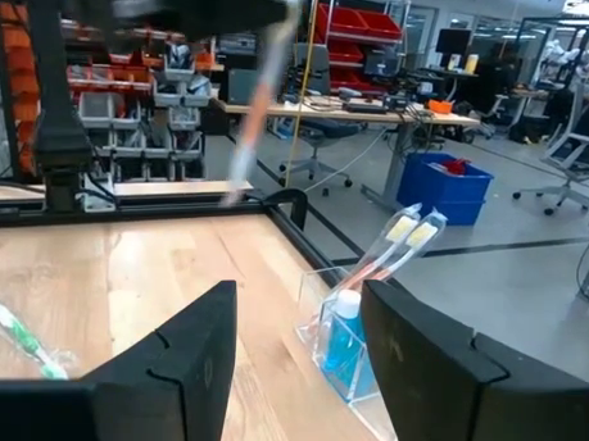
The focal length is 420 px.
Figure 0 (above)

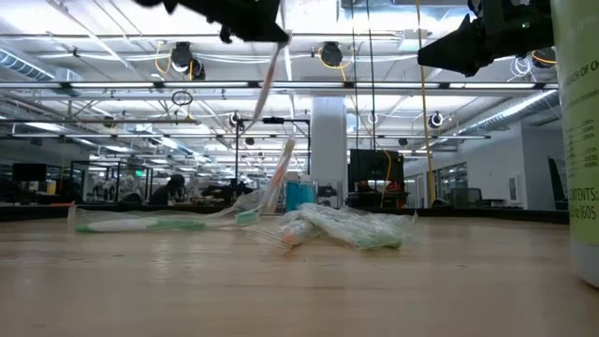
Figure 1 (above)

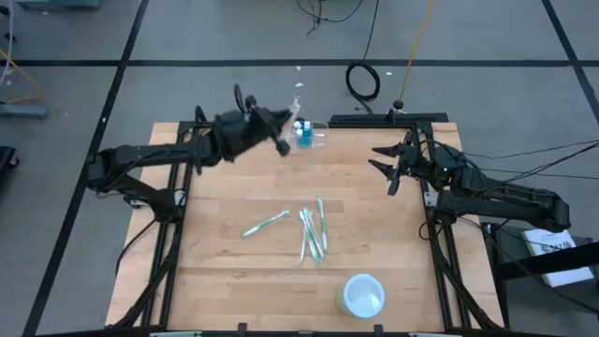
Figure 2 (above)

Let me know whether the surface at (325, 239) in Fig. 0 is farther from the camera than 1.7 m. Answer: Yep.
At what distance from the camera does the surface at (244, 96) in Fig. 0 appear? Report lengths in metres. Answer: 2.3
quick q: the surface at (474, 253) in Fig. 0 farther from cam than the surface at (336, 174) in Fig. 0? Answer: Nope.
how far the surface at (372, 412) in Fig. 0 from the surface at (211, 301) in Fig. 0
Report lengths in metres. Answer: 0.4
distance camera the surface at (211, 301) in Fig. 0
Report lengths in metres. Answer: 0.1
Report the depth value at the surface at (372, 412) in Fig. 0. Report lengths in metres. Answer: 0.4
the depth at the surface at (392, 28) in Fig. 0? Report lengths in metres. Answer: 5.1
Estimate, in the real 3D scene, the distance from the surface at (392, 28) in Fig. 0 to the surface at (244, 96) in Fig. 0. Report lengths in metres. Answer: 3.5
